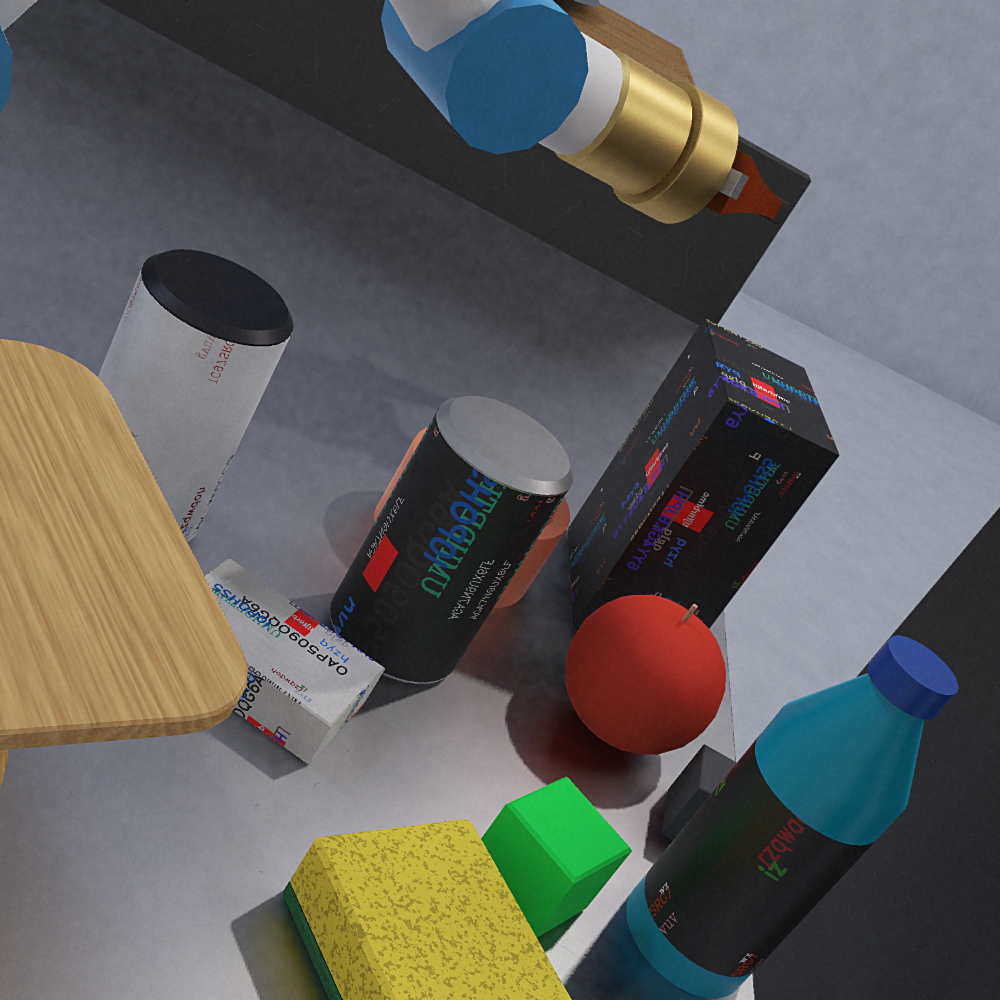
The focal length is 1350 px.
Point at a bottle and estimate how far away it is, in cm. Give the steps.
Location: (787, 822)
Edges: (653, 965), (937, 656)
Span in the image = √((937 − 653)² + (965 − 656)²) = 420 px
Actual span ≈ 17.1 cm
Distance = focal length × actual span ÷ span in the image = 1350 × 17.1 ÷ 420 = 55.0 cm
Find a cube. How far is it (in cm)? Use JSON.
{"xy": [554, 853], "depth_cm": 51.0}
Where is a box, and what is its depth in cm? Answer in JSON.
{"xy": [291, 665], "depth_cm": 54.8}
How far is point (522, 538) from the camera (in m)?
0.574
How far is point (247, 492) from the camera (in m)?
0.673
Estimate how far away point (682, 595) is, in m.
0.707
